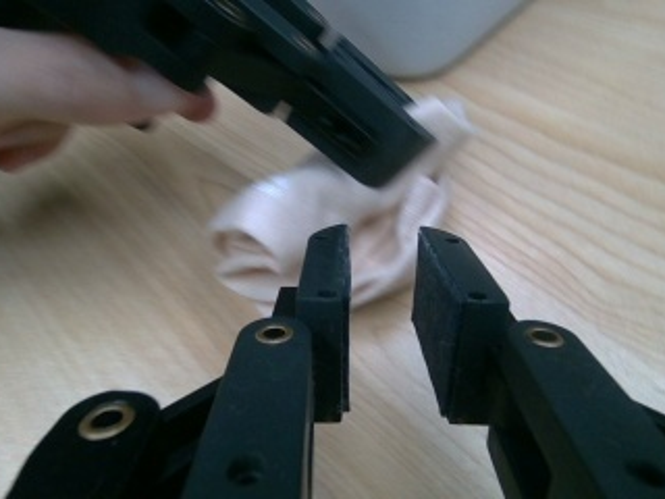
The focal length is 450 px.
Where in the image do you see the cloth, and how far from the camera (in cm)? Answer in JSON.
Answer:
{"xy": [271, 235], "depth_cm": 11.1}

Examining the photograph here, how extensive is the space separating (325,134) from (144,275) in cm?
8.6

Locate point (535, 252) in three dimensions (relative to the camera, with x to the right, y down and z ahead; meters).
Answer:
(0.069, 0.001, 0.152)

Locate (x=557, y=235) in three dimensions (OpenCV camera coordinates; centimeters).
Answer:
(7.9, -0.5, 15.5)

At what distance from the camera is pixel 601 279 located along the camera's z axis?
0.470 feet

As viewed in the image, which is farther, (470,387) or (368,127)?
(368,127)

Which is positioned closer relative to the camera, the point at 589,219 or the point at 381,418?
the point at 381,418

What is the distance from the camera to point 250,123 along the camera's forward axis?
0.673 feet

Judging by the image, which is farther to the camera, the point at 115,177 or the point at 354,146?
the point at 115,177

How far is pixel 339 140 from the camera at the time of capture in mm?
125

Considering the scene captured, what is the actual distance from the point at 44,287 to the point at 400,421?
0.13 m

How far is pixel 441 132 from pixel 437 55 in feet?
0.28

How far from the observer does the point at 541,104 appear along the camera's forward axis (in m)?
0.19

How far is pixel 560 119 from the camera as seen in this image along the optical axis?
0.19 m

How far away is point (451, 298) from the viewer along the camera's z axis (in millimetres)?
72

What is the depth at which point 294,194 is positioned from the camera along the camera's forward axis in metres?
0.12

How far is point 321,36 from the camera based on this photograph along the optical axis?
133mm

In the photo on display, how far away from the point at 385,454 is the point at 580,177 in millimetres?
124
